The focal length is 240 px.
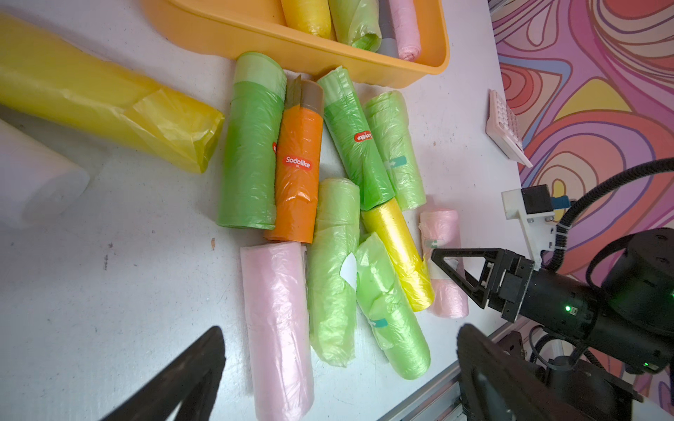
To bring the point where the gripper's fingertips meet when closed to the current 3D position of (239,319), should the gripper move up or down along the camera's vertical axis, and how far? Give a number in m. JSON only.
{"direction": "down", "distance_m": 0.043}

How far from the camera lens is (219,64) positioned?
0.226m

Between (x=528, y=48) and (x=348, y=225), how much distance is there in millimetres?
699

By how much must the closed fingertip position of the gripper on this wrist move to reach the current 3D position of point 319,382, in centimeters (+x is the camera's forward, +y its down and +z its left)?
(14.5, 11.7, 1.9)

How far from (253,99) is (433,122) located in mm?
309

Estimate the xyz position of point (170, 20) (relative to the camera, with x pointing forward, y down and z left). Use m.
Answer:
(0.175, -0.130, 0.125)

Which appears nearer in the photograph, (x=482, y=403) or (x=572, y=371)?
(x=482, y=403)

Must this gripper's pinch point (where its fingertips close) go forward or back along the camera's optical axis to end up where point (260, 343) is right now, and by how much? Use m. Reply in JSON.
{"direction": "forward", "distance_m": 0.086}

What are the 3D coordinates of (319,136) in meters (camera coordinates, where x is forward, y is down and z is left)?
(0.231, -0.064, 0.018)

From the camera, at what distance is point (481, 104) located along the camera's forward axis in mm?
501

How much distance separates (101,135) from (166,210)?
0.061 metres

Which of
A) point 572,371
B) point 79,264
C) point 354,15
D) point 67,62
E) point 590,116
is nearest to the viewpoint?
point 67,62

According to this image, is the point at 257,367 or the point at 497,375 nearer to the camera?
the point at 497,375

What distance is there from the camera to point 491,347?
0.075 metres

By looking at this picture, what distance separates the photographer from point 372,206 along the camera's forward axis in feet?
0.875

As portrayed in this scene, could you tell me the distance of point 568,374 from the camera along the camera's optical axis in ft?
1.023

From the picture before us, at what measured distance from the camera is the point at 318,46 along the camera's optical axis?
0.674ft

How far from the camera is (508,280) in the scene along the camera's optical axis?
0.843 feet

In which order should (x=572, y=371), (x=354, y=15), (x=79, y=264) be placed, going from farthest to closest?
(x=572, y=371) > (x=354, y=15) > (x=79, y=264)

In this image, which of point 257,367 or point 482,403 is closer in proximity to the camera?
point 482,403

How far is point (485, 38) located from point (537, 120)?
0.224 m

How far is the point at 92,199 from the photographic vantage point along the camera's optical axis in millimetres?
168

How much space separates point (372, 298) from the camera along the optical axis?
0.801 ft

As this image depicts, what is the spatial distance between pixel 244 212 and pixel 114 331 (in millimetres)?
117

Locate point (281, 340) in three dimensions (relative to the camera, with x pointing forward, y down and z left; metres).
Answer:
(0.182, 0.097, 0.044)

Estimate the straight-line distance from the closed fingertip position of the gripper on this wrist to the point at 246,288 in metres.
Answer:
0.122

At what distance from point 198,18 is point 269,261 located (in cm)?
17.4
